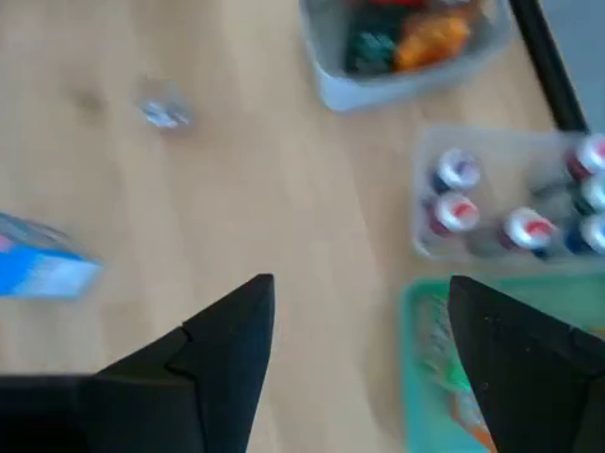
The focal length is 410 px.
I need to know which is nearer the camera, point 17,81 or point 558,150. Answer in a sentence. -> For point 17,81 versus point 558,150, closer to the camera is point 558,150.
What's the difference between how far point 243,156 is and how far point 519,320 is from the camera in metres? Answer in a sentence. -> Relative to the camera, point 243,156 is deeper than point 519,320 by 0.363 m.
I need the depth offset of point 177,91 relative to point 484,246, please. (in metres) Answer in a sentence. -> Seen from the camera, point 177,91 lies further off than point 484,246 by about 0.075 m.
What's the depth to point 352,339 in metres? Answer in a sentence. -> The camera is separated from point 352,339 by 0.408 m.
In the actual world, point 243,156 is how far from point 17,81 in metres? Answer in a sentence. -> The segment joining point 243,156 and point 17,81 has a length of 0.257 m.
